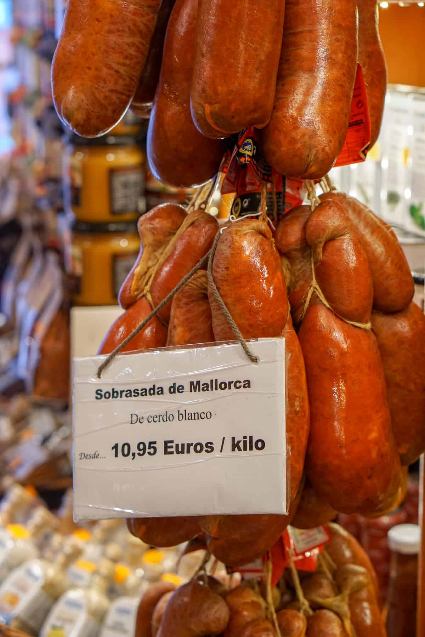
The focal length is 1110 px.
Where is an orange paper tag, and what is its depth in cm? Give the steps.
Position in the image: (356, 125)
Endpoints: (352, 162), (360, 66)
Apparent size = √((360 - 352)² + (162 - 66)²) = 96 px
Actual size ≈ 9.1 cm
Depth = focal length · actual size / apparent size = 1110 · 9.1 / 96 = 105.2 cm
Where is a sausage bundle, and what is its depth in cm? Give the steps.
Position in the image: (354, 356)
Endpoints: (341, 193), (367, 514)
Apparent size = √((367 - 341)² + (514 - 193)²) = 322 px
Actual size ≈ 28.8 cm
Depth = focal length · actual size / apparent size = 1110 · 28.8 / 322 = 99.3 cm
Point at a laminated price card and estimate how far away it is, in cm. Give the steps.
Position in the image: (180, 432)
Endpoints: (73, 449), (283, 417)
Apparent size = √((283 - 73)² + (449 - 417)²) = 212 px
Actual size ≈ 18.1 cm
Depth = focal length · actual size / apparent size = 1110 · 18.1 / 212 = 94.8 cm
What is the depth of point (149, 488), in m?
0.952
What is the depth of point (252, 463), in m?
0.936
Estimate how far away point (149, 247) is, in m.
1.076
